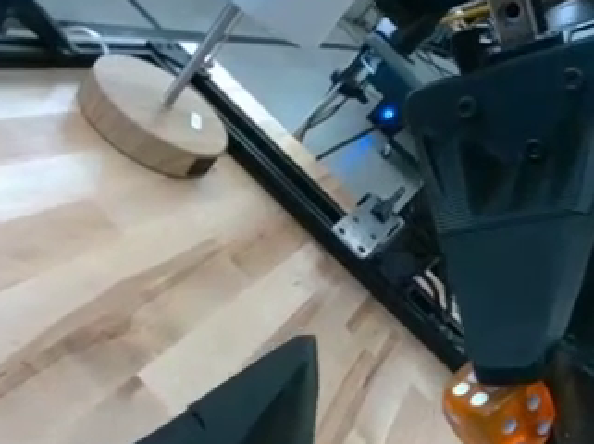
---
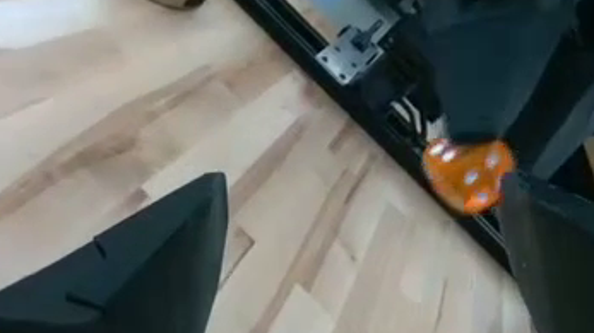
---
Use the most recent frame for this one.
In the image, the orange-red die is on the right.
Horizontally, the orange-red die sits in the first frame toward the right.
